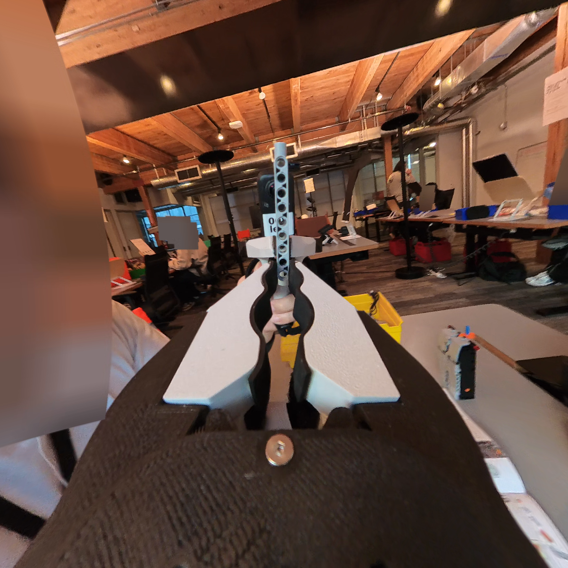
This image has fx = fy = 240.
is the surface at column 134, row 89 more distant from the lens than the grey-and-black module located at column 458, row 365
Yes.

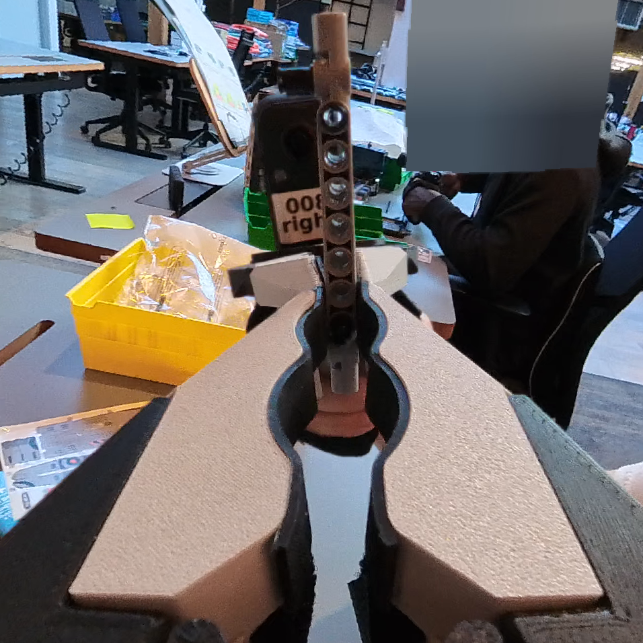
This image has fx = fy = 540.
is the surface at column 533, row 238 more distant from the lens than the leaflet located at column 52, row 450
Yes.

